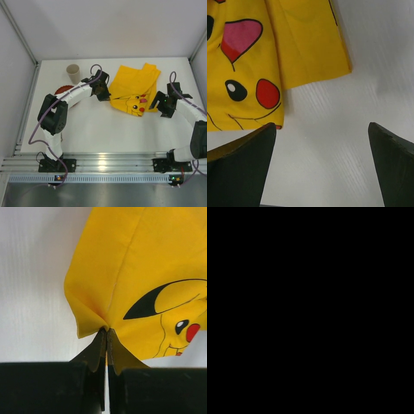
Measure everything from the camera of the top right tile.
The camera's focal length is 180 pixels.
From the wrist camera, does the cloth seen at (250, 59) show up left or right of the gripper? left
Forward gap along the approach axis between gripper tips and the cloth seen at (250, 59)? roughly 68 mm
